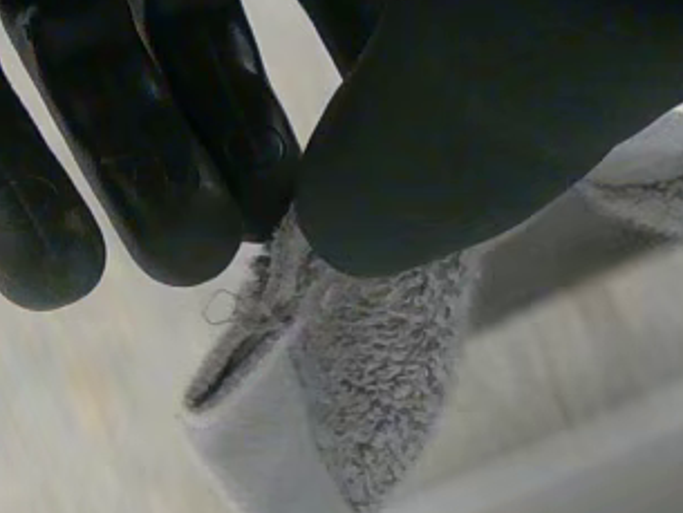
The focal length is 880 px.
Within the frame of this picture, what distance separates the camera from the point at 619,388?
0.640 metres

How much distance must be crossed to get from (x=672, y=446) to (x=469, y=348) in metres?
0.143

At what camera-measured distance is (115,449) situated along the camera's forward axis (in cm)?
55.1

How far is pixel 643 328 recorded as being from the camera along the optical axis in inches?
25.42

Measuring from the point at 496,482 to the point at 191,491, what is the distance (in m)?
0.206

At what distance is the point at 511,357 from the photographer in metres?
0.620

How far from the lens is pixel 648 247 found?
2.120ft

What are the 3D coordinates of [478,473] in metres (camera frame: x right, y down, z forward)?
(0.094, 0.151, 0.612)

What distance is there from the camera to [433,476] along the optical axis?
1.979 ft

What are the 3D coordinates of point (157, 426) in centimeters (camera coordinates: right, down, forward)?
(-11.9, 11.0, 55.8)

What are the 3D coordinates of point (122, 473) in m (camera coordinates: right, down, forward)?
(-0.141, 0.140, 0.552)

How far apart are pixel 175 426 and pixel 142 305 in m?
0.081

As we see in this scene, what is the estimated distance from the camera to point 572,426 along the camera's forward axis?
24.84 inches

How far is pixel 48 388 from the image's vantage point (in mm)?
542

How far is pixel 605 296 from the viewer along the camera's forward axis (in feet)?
2.095
